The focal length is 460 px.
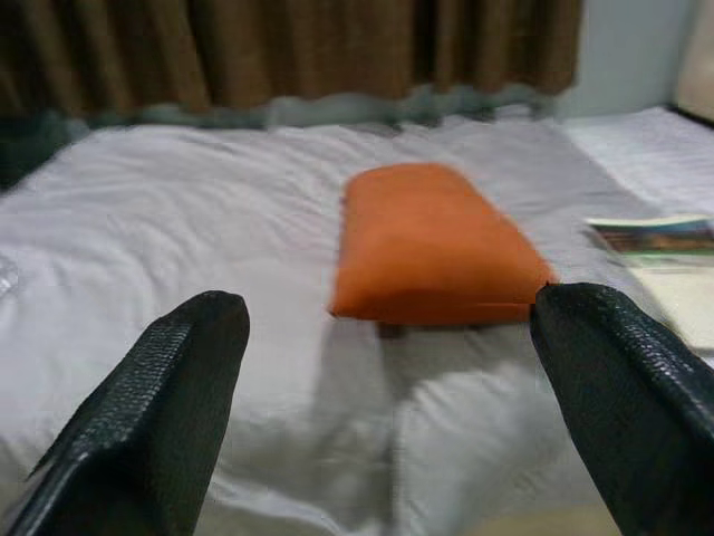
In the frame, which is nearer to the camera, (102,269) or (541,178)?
(102,269)

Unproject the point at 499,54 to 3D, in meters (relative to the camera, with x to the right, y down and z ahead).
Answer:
(0.332, -0.514, 1.094)

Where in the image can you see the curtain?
(290,50)

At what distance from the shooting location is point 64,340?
58.0 centimetres

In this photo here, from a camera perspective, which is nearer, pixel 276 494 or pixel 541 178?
pixel 276 494

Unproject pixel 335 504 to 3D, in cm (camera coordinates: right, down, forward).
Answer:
(-3.0, 26.9, 51.5)

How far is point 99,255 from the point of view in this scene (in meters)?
0.745

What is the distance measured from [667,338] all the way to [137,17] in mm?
1297

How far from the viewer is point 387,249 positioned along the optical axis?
484 millimetres

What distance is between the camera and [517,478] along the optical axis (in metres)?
0.499

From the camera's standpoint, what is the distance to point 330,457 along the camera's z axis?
50.1 centimetres

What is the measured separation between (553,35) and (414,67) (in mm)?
335

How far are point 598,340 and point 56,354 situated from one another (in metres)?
0.646

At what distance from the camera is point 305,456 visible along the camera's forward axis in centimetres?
50.5

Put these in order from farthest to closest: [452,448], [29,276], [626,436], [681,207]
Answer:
[681,207], [29,276], [452,448], [626,436]

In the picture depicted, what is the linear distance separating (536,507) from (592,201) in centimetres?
53.8

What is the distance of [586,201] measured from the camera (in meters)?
0.834

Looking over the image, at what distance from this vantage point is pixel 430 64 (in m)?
1.141
